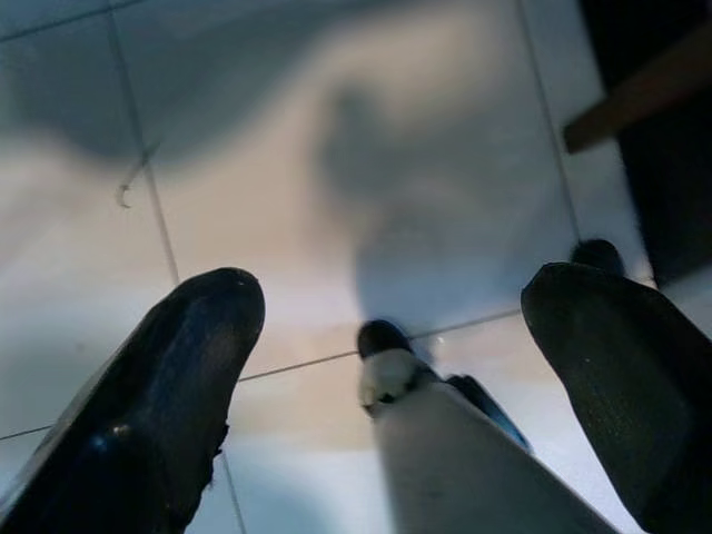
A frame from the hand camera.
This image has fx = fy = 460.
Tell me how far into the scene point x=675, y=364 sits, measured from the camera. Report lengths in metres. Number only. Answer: 0.064
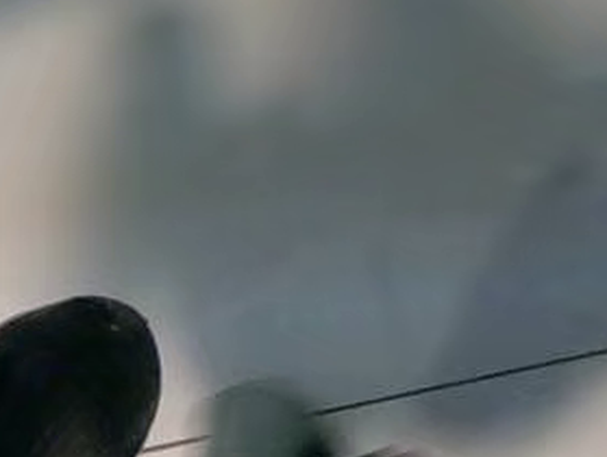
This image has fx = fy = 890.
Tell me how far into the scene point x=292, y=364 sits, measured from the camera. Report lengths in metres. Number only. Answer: 0.602
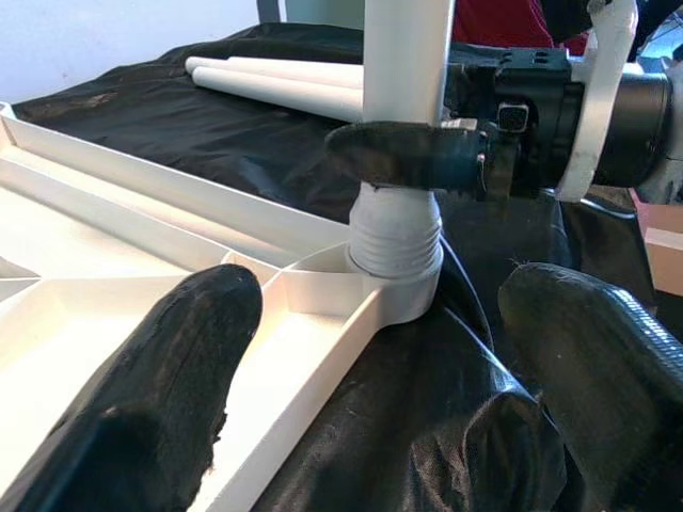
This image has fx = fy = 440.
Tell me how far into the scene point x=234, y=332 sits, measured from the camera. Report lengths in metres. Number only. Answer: 0.083
